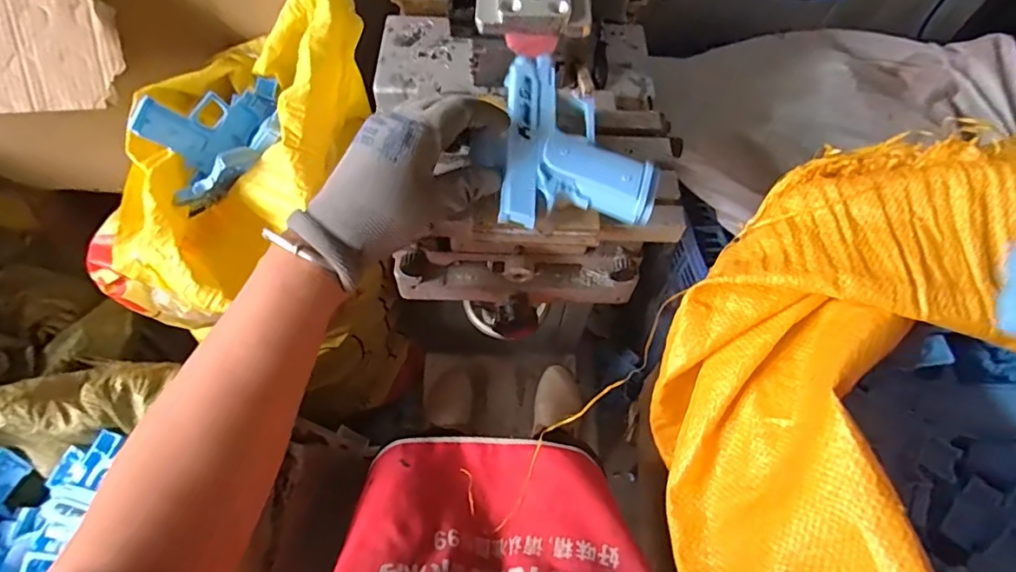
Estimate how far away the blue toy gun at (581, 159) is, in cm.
37.6
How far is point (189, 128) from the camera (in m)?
0.650
